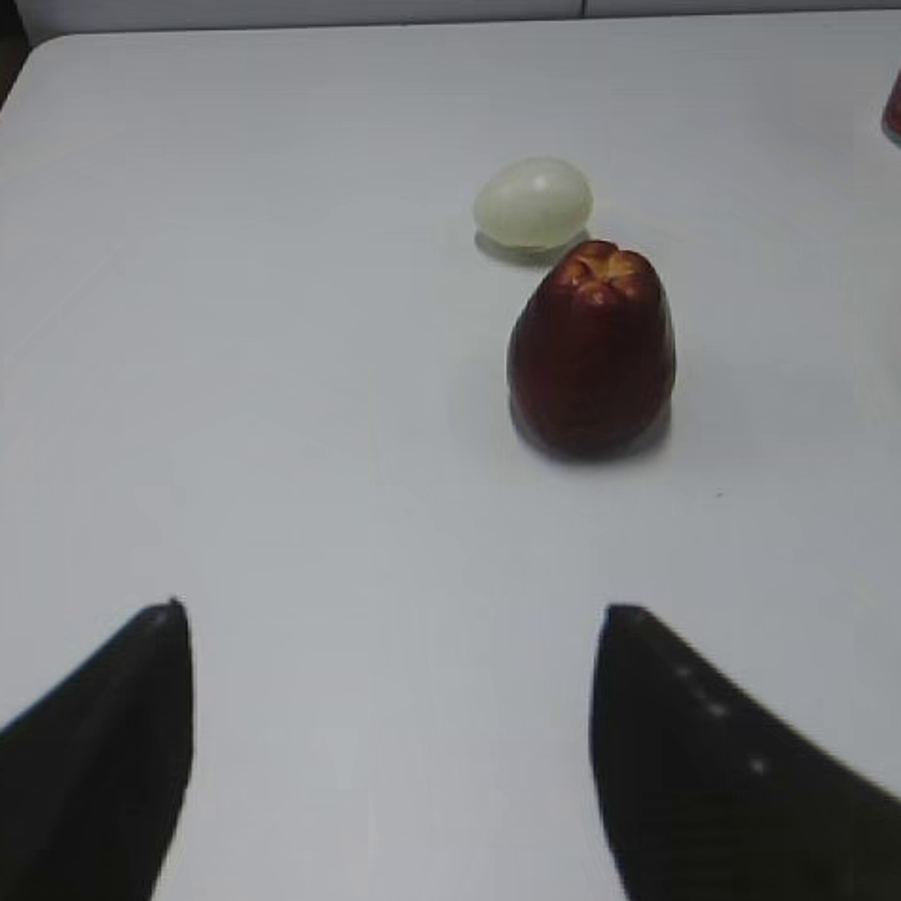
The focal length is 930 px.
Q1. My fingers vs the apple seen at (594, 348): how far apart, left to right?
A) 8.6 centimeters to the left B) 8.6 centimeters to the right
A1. B)

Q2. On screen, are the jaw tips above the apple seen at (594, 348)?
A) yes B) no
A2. B)

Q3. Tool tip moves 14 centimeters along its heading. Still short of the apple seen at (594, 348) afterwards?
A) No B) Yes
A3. B)

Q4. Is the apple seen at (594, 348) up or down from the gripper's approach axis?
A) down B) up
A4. A)

